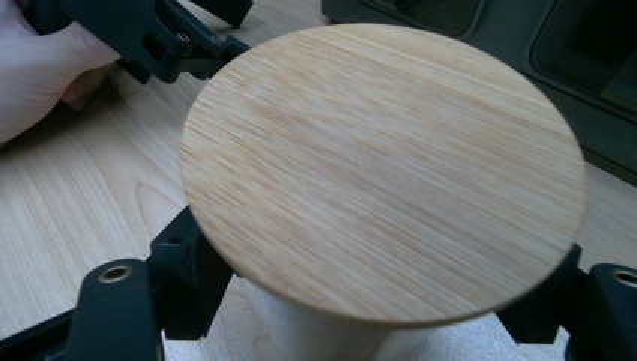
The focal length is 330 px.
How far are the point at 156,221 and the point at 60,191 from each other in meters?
0.056

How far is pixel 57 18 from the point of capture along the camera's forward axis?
0.487ft

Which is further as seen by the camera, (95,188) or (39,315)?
(95,188)

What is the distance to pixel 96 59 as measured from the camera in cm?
14.7

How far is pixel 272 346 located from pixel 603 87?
0.533 ft

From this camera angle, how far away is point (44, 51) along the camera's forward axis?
14.1 centimetres

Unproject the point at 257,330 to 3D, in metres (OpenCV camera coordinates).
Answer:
(-0.022, 0.054, 0.118)

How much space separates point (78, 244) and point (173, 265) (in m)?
0.105

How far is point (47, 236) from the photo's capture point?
0.145 metres

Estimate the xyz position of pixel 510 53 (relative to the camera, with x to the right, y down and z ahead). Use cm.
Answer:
(8.9, -5.9, 14.9)

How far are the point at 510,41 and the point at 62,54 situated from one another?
0.200 m

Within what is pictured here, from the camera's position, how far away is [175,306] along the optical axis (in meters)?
0.071

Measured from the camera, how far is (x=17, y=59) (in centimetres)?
13.9

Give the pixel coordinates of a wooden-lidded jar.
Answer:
(383, 169)

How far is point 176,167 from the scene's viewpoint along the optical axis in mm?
165

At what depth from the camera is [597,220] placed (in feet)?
0.455

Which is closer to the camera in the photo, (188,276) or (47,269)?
(188,276)

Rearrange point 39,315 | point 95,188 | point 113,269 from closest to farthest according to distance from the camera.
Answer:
point 113,269, point 39,315, point 95,188
